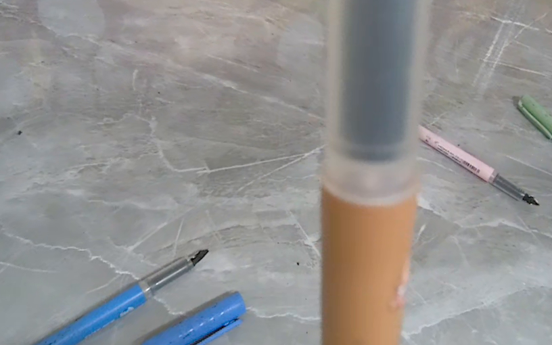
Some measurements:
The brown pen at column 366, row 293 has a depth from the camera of 2.2 in.
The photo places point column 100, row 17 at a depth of 18.4 in.
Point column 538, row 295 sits 12.0 in from the camera.
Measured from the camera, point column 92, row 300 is 11.4 in away.
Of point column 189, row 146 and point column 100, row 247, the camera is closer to point column 100, row 247.
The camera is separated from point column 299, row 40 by 18.8 in.
